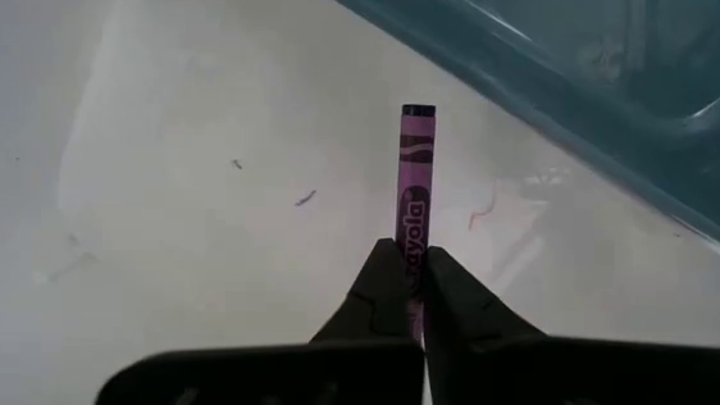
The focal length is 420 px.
[request] Can you tell if the spot at pixel (200, 132) is more than 7 centimeters away from the camera? Return a boolean.
[reply] true
[request] Please determine how far apart the spot at pixel (200, 132) and the dark-blue tray at pixel (600, 78) are.
[reply] 11.9 centimeters
[request] Of the two, the dark-blue tray at pixel (600, 78) and the spot at pixel (364, 285), which one is farther back?
[reply] the dark-blue tray at pixel (600, 78)
